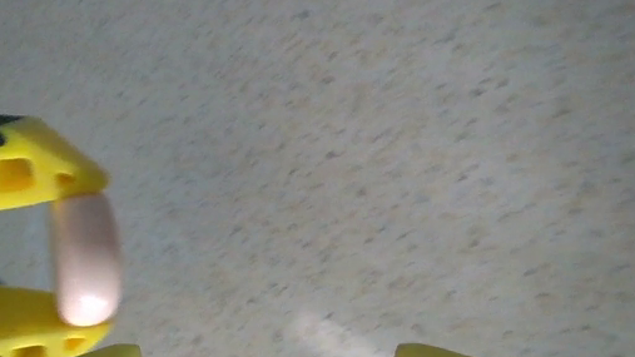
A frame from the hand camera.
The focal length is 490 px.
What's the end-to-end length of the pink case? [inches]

1.6

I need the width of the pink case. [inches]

0.8

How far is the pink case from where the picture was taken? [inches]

6.0

